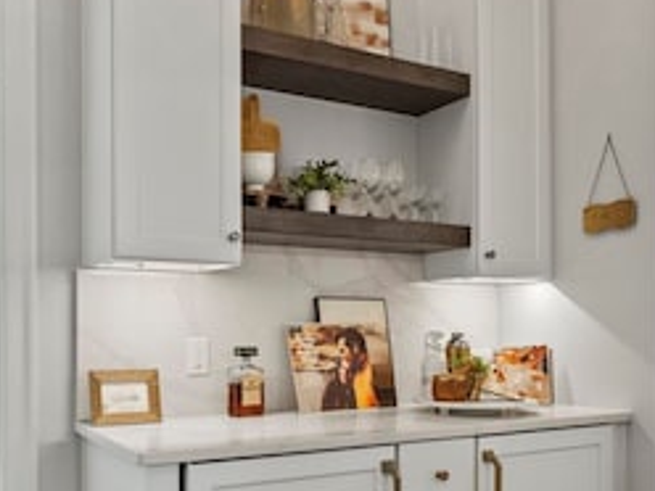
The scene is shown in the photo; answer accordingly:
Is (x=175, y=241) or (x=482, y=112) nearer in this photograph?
(x=175, y=241)

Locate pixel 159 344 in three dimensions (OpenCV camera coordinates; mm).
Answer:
(-523, 310, 2152)

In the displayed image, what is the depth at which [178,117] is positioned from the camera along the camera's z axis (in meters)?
1.95

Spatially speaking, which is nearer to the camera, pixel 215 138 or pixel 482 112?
pixel 215 138

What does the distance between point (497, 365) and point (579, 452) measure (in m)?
0.55

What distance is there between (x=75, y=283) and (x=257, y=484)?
0.83 m

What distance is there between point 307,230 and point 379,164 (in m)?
0.45

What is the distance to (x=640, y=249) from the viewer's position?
2.35 meters

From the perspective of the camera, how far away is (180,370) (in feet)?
7.15

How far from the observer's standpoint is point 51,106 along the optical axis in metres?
2.05

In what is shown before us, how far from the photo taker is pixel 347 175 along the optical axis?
8.18ft

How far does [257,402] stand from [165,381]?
0.29 metres

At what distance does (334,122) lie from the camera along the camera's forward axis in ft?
8.58

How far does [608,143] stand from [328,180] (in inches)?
37.3

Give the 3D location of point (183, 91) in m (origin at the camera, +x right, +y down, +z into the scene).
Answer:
(-0.40, -0.41, 1.97)

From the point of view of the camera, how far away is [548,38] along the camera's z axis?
8.91ft

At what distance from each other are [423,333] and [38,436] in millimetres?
1406

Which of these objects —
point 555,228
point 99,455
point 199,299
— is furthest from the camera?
point 555,228

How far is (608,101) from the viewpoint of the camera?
250 cm

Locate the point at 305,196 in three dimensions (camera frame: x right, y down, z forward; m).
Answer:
(-0.08, -0.15, 2.34)

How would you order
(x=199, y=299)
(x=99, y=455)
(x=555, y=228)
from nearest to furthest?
(x=99, y=455), (x=199, y=299), (x=555, y=228)

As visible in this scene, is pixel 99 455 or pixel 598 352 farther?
pixel 598 352

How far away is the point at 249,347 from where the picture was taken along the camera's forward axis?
2.28 meters
